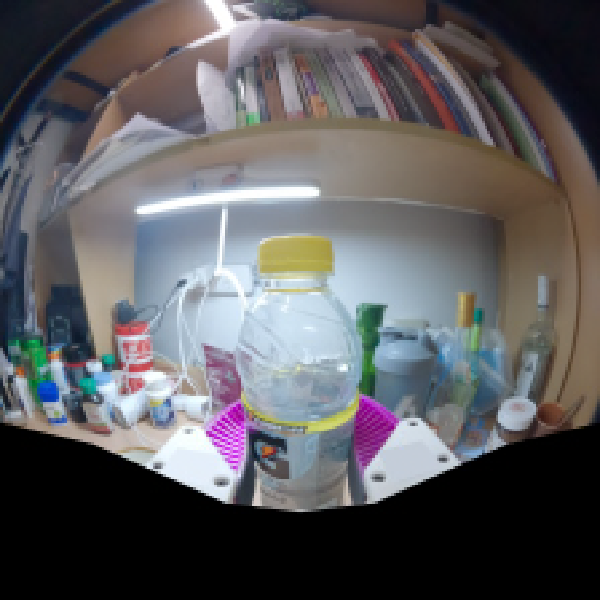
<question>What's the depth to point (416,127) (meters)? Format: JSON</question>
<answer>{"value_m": 0.187}</answer>
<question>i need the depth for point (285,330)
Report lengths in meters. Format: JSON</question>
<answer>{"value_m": 0.083}</answer>
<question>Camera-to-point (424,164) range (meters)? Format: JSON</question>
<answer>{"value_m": 0.257}</answer>
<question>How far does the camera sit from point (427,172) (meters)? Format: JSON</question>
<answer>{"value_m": 0.281}</answer>
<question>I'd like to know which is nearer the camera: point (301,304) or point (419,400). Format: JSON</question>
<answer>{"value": "point (301,304)"}</answer>
